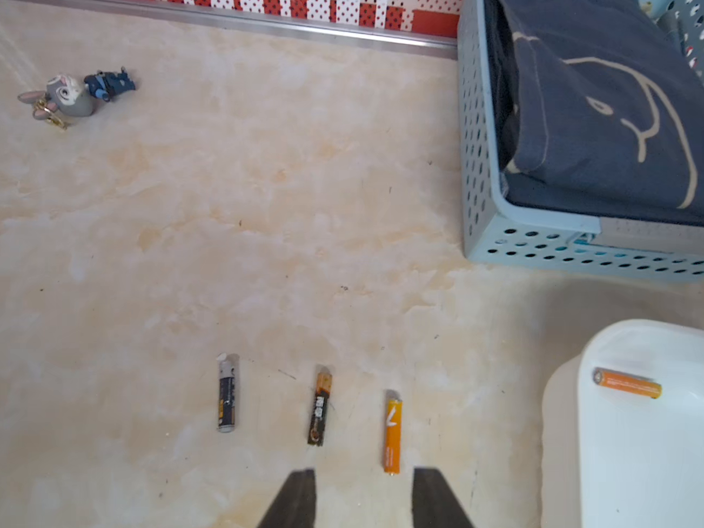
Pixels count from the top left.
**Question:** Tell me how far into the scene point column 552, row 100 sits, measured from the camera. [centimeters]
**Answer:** Somewhere near 22.7 cm.

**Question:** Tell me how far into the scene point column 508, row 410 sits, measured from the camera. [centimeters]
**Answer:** Somewhere near 25.0 cm.

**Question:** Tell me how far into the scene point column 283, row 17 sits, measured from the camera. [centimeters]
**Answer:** Somewhere near 44.2 cm.

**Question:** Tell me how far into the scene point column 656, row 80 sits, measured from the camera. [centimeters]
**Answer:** Somewhere near 26.0 cm.

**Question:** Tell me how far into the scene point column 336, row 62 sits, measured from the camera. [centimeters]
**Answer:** Somewhere near 38.5 cm.

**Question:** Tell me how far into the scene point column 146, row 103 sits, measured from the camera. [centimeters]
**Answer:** Somewhere near 35.2 cm.

